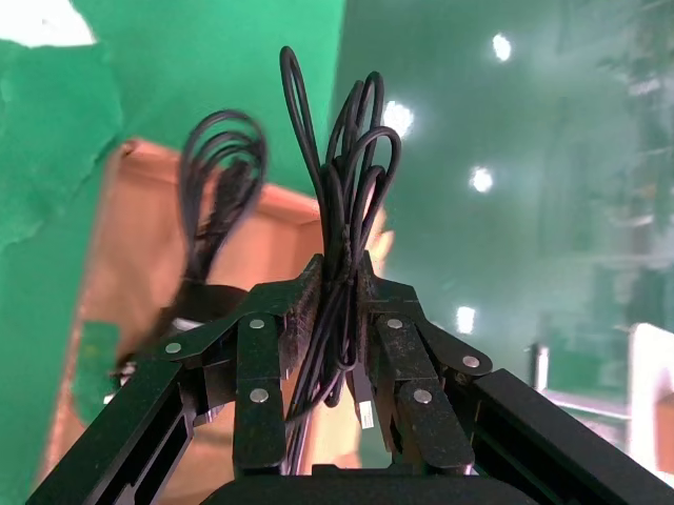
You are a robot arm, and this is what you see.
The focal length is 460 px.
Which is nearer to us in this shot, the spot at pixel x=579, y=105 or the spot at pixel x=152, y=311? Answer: spot at pixel x=152, y=311
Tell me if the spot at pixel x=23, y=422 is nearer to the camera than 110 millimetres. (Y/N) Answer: N
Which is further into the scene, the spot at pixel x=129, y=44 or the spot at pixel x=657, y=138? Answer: spot at pixel x=657, y=138
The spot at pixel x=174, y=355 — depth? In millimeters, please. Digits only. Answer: 97
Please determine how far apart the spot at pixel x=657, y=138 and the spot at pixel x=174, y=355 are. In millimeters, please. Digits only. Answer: 3217
